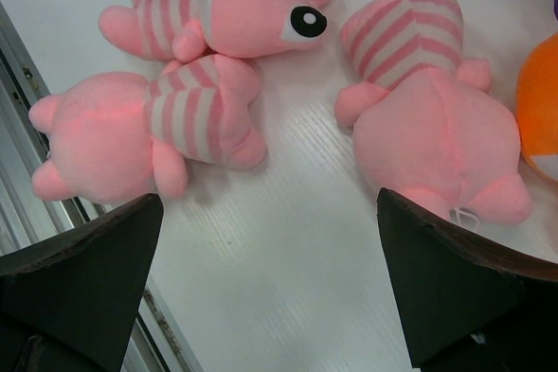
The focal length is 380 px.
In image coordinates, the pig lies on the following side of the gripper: right.
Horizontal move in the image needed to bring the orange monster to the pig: left.
